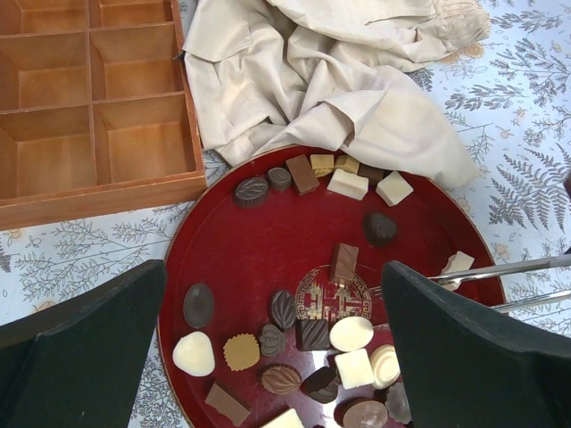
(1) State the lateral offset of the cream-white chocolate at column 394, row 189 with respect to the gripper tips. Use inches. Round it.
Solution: Right by 4 in
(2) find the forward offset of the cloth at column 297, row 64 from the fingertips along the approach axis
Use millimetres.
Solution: 292 mm
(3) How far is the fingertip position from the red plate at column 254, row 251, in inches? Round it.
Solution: 8 in
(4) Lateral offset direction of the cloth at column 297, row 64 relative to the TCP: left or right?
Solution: Right
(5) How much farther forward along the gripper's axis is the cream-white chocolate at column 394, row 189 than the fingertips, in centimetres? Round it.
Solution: 18 cm
